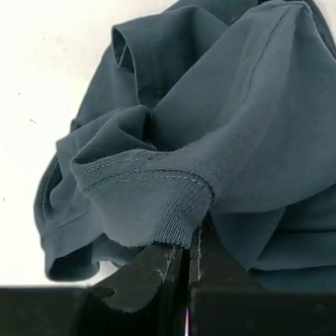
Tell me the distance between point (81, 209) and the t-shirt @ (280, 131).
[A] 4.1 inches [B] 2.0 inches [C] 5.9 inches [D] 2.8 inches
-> [C]
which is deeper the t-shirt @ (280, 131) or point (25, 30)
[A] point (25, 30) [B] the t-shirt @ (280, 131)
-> [A]
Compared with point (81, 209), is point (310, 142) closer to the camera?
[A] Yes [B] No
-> [A]
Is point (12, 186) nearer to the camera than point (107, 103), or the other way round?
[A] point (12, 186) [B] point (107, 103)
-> [B]
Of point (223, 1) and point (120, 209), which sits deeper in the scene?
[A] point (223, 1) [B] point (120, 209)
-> [A]
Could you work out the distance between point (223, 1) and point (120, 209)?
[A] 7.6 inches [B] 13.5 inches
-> [A]
